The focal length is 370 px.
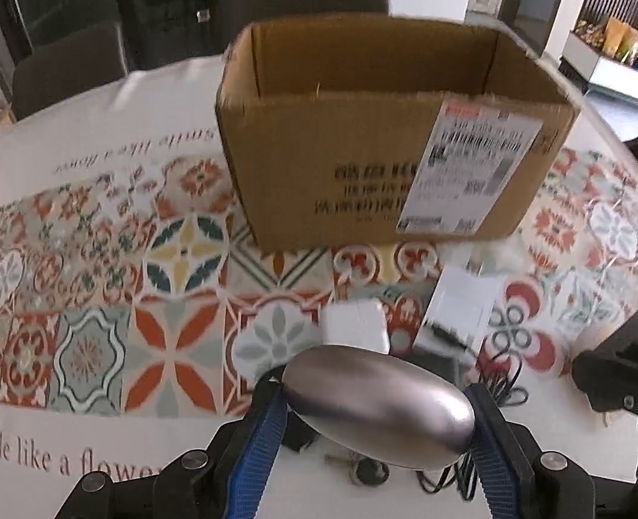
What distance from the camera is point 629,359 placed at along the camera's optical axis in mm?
112

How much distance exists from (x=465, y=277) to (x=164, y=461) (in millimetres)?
274

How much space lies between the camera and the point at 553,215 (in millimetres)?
331

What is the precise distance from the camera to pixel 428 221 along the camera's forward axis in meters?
0.279

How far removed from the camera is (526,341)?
258 millimetres

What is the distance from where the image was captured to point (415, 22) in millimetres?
267

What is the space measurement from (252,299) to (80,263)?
8.22 inches

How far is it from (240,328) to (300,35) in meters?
0.254

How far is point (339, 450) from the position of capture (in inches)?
8.85

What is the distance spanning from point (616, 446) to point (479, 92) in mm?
352

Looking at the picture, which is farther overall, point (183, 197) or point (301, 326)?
point (183, 197)

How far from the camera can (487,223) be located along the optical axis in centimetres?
28.2

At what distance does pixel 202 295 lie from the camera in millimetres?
302

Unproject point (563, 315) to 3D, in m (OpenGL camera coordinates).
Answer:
(0.211, -0.046, -0.267)

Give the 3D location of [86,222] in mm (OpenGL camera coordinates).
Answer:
(-273, 48, -367)

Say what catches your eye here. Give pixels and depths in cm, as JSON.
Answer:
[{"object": "cardboard box", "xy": [377, 170], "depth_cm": 23.4}, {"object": "patterned tablecloth", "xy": [96, 332], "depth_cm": 28.8}]

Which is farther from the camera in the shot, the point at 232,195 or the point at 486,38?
the point at 232,195
